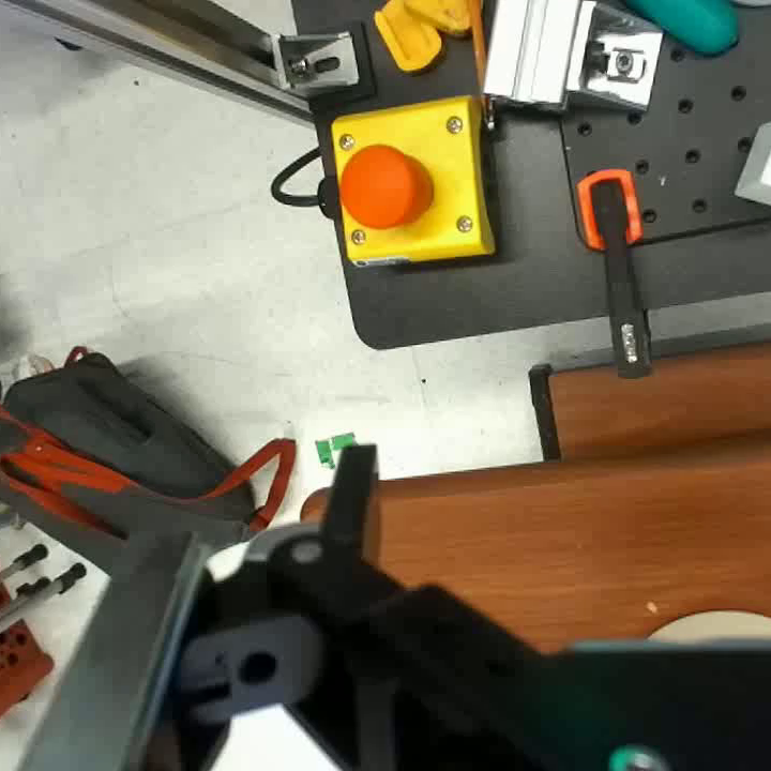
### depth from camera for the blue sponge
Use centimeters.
I don't see the blue sponge anywhere in the frame.

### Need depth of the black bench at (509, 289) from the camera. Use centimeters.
45.8 centimeters

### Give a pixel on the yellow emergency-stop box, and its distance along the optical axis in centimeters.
(417, 242), 42.1 centimeters

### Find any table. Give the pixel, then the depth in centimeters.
(520, 547), 43.2 centimeters

